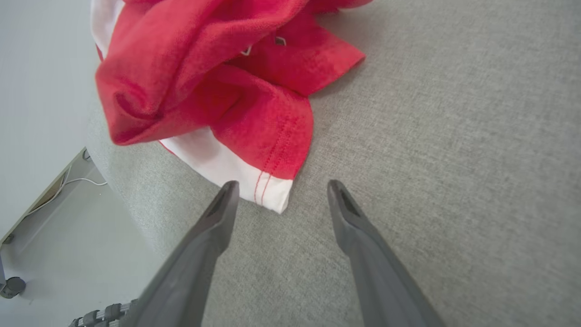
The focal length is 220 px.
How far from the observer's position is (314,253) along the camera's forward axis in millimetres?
101

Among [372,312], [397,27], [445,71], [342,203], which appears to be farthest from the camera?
[397,27]

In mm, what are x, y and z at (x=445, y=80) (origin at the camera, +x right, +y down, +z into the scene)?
(78, -41, 111)

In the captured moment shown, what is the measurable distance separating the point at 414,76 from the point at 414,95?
0.012 m

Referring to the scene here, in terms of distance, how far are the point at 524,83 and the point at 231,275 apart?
0.168 metres

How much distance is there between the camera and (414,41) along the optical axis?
0.411 feet

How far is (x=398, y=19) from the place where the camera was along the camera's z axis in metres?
0.136

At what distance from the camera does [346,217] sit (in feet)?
0.279

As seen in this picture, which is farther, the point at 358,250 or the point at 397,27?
the point at 397,27

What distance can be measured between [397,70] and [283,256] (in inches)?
4.64

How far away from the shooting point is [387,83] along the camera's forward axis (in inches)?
4.87

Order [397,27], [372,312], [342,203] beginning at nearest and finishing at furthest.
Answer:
1. [372,312]
2. [342,203]
3. [397,27]

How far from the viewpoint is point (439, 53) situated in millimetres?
117

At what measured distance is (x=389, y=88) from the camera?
12.2 cm

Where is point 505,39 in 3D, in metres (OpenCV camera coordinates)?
(0.108, -0.061, 0.106)

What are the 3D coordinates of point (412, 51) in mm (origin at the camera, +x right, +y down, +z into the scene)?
(69, -62, 124)

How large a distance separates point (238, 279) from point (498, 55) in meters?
0.172

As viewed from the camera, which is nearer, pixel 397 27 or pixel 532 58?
pixel 532 58

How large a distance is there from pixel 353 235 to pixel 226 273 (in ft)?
0.243

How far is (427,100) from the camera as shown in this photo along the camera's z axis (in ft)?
0.365

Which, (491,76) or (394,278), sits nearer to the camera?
(394,278)

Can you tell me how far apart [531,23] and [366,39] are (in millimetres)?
82

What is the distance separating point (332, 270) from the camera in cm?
9.6
